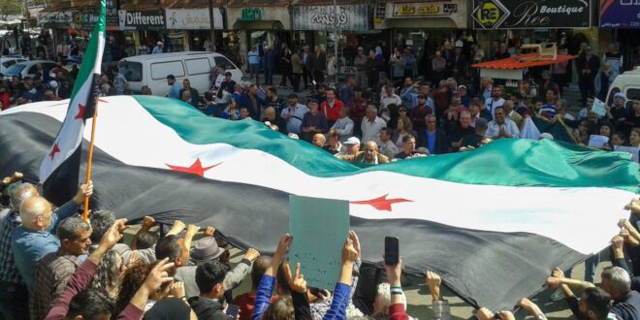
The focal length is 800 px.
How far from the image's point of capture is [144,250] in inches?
246

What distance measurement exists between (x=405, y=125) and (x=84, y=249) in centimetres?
603

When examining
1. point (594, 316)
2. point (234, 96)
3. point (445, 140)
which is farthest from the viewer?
point (234, 96)

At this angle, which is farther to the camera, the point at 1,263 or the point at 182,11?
the point at 182,11

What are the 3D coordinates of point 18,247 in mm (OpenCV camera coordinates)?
(-2072, 604, 5484)

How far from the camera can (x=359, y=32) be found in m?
24.5

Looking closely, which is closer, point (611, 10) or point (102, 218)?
point (102, 218)

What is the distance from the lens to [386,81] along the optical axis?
18.2 meters

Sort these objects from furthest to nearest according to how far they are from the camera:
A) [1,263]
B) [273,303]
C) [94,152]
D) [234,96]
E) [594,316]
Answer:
[234,96], [94,152], [1,263], [594,316], [273,303]

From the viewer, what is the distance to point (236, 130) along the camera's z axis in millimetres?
8875

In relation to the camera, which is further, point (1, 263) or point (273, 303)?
point (1, 263)

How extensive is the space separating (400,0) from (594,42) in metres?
5.75

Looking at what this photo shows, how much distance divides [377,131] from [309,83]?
1205cm

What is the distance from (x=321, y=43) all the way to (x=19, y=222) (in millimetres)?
20852

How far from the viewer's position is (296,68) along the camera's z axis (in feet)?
75.3

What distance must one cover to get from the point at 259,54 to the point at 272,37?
2804 mm

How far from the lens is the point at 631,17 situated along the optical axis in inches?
676

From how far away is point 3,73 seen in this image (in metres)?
25.7

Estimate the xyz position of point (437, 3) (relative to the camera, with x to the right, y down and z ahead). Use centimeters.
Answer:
(315, -419, 2133)

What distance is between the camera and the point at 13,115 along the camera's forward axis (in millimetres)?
9977

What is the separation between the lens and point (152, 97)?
10.4 m

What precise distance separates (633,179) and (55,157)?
15.4 ft

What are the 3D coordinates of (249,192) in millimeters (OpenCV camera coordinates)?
(-601, 278, 6816)
